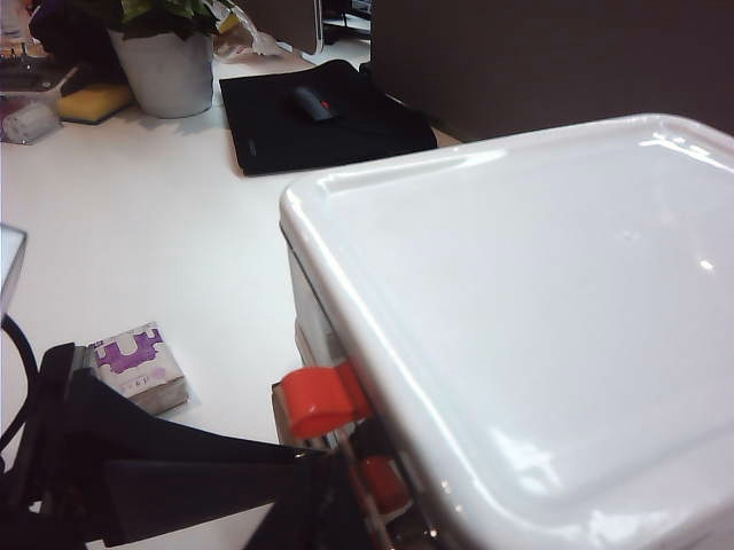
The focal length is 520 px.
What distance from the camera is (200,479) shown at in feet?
0.519

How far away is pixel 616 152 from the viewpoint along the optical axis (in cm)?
18.1

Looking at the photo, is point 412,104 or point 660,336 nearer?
point 660,336

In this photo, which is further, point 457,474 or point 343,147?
point 343,147

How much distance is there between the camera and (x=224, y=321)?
0.475 meters

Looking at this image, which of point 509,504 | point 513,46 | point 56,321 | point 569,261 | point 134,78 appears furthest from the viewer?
point 134,78

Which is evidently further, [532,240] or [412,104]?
[412,104]

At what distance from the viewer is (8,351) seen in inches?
17.10

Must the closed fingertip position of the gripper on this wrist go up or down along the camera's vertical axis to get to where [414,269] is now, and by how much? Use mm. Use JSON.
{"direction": "up", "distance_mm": 38}

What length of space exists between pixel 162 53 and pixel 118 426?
758 mm

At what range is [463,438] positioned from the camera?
3.48 inches

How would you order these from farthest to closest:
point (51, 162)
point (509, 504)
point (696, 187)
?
point (51, 162) → point (696, 187) → point (509, 504)

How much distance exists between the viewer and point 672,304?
12.0 centimetres

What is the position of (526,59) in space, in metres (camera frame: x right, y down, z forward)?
(0.187, -0.262, 0.639)

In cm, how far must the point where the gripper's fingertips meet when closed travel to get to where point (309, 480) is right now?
0.7

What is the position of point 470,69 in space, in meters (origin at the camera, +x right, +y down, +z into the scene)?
(0.134, -0.282, 0.723)

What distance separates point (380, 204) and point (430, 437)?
7.8 centimetres

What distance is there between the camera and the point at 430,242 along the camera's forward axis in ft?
0.451

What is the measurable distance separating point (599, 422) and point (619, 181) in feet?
0.318

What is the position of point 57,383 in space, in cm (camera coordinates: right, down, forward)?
(-11.0, 3.8, 18.3)

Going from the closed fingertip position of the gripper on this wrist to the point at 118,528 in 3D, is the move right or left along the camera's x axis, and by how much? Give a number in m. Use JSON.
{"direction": "left", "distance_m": 0.071}

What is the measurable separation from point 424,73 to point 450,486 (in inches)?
31.60

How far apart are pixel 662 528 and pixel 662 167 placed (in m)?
0.130

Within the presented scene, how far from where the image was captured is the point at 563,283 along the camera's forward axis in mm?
125

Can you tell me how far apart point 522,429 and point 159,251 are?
0.538 metres

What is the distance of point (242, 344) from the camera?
1.483ft

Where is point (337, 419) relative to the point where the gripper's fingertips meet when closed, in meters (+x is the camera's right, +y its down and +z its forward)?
(0.000, -0.001, 0.031)
